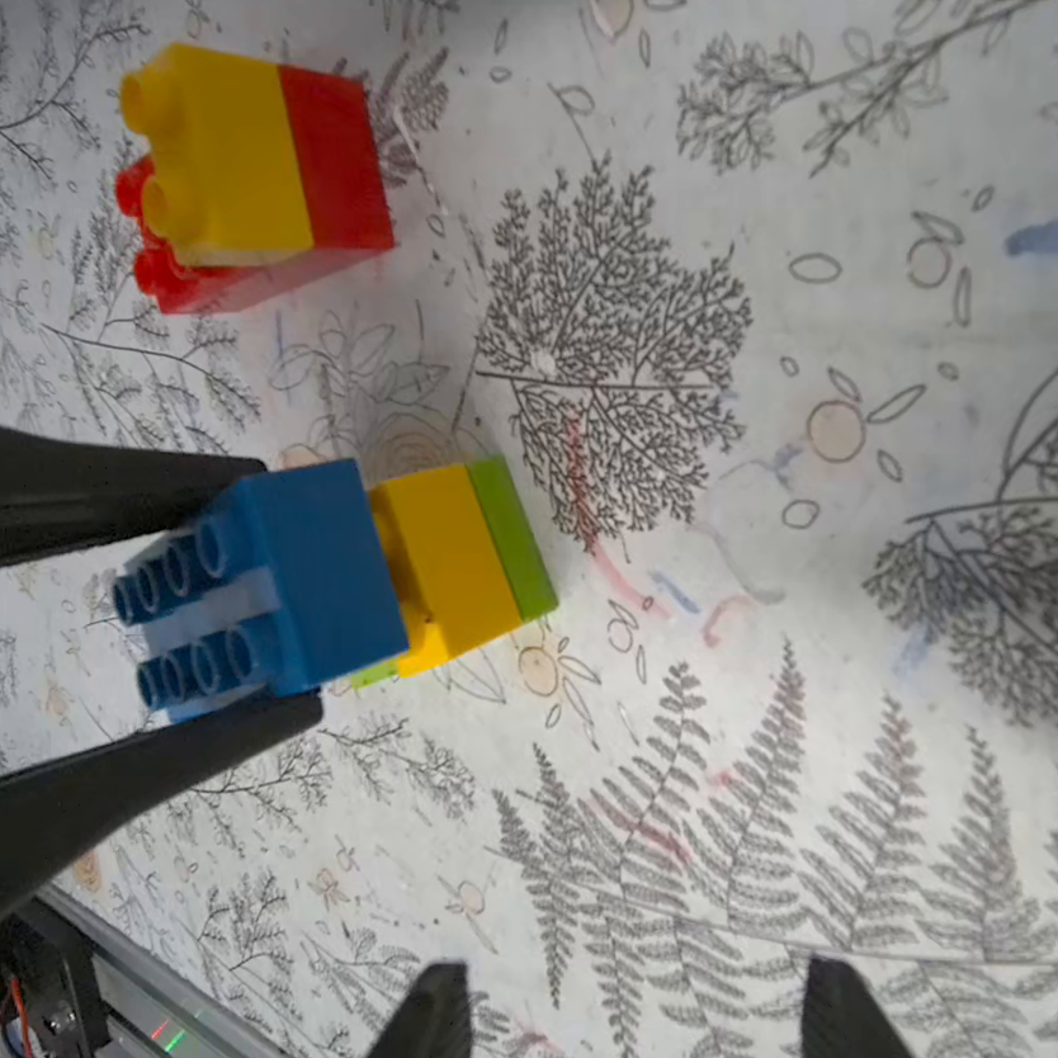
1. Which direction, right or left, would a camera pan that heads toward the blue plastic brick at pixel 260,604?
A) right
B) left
B) left
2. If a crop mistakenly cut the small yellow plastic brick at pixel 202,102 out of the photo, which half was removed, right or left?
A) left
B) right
A) left
